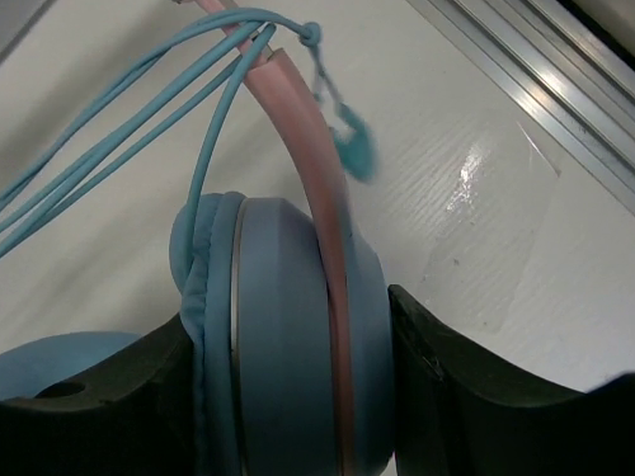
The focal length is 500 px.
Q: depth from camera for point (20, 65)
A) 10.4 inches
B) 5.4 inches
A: A)
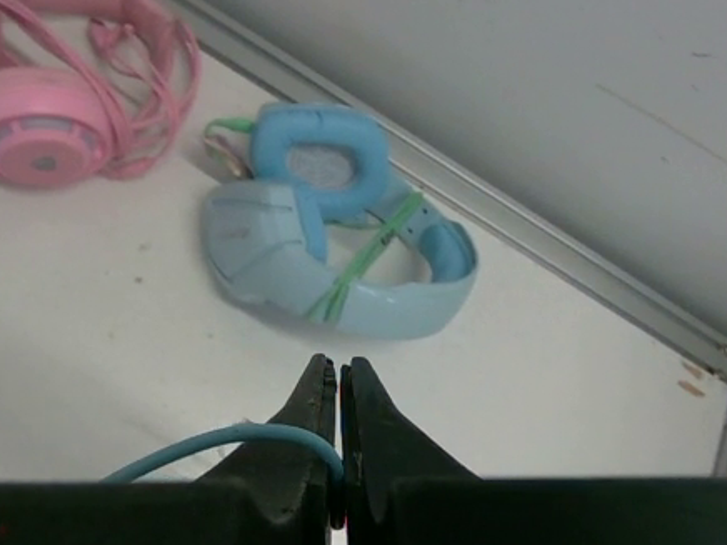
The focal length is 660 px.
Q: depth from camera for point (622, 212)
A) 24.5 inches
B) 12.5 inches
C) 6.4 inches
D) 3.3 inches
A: A)
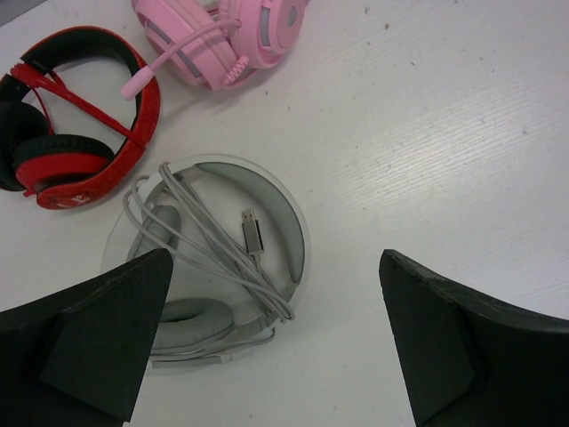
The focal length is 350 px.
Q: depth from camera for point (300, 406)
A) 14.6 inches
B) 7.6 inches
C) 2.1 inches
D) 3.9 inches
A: A)
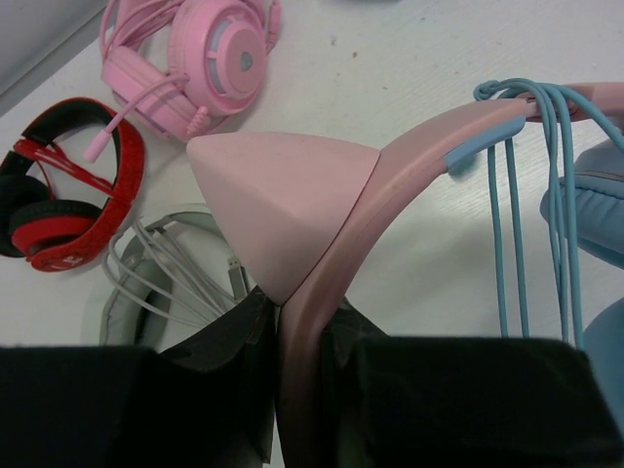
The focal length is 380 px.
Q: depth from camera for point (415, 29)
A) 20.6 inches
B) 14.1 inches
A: B)
